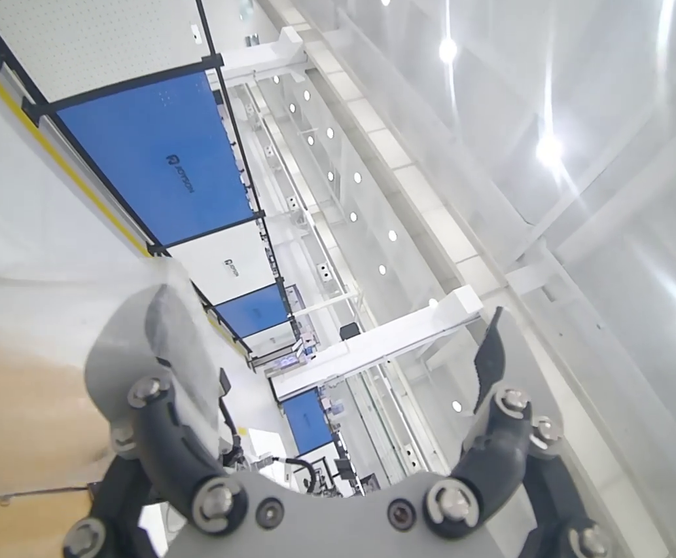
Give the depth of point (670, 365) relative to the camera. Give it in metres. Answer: 6.16 m from the camera.
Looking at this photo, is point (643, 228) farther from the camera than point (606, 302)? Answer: no
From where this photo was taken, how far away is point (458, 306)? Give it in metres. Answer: The camera is 8.44 m from point (458, 306).
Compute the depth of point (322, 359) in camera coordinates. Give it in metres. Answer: It's 8.24 m away.
